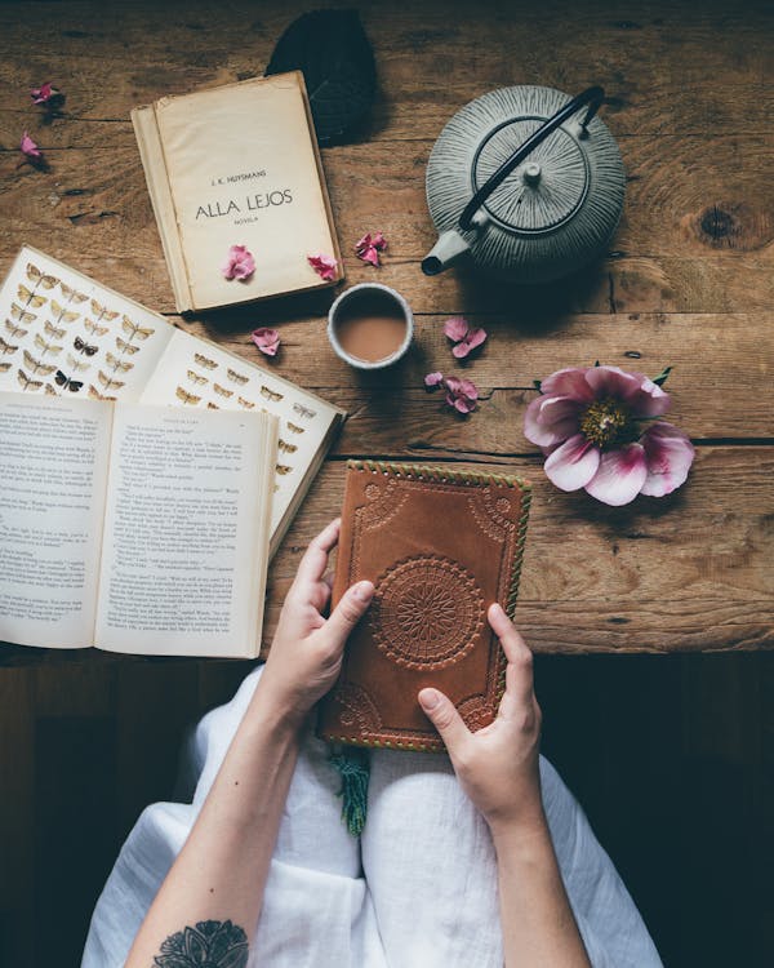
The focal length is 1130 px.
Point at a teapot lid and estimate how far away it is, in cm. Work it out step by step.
Position in the image: (532, 178)
Edges: (488, 134), (573, 214)
Size in the image = sqrt((573 - 488)^2 + (214 - 134)^2) = 117 px
Real size: about 8.5 cm
Distance = focal length * real size / size in the image = 1130 * 8.5 / 117 = 82.1 cm
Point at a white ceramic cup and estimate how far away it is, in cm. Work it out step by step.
Position in the image: (360, 293)
Edges: (346, 289), (392, 363)
Size in the image = sqrt((392 - 346)^2 + (363 - 289)^2) = 87 px
Real size: about 6.6 cm
Distance = focal length * real size / size in the image = 1130 * 6.6 / 87 = 85.7 cm
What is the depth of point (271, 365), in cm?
91.5
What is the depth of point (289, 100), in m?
0.896
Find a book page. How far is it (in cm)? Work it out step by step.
Position in the image: (185, 533)
Edges: (172, 655), (198, 412)
Size in the image = sqrt((198 - 172)^2 + (655 - 412)^2) = 244 px
Real size: about 19.5 cm
Distance = focal length * real size / size in the image = 1130 * 19.5 / 244 = 90.3 cm
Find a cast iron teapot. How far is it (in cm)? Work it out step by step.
Position in the image: (525, 185)
Edges: (422, 270), (603, 97)
Size in the image = sqrt((603 - 422)^2 + (270 - 97)^2) = 250 px
Real size: about 18.5 cm
Distance = focal length * real size / size in the image = 1130 * 18.5 / 250 = 83.6 cm
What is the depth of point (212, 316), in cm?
91.5
